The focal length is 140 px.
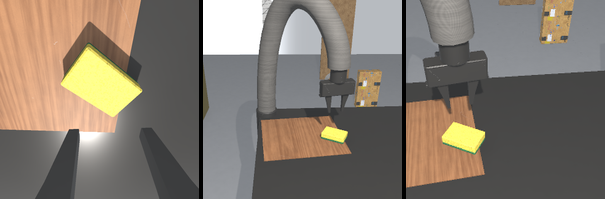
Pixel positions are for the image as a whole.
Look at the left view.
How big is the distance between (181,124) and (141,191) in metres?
0.257

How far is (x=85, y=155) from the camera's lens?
28.5cm

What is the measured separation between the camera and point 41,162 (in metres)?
0.293

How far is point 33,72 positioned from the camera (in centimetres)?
17.9

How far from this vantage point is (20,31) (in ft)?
0.499

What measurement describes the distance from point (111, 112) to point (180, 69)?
109 millimetres

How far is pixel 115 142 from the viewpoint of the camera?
26.6 centimetres

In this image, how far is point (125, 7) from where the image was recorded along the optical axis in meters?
0.144

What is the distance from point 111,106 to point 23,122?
150 mm

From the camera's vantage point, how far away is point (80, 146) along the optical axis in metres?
0.268

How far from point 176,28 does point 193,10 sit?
0.022 m

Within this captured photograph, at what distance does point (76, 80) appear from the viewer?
0.526 ft

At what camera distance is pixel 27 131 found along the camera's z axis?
240mm

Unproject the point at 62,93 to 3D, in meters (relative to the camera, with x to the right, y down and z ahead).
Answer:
(-0.053, -0.009, 0.198)

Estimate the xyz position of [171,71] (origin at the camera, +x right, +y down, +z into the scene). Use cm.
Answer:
(9.6, -3.8, 18.9)

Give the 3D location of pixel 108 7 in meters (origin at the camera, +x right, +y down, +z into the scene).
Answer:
(0.009, -0.095, 0.143)
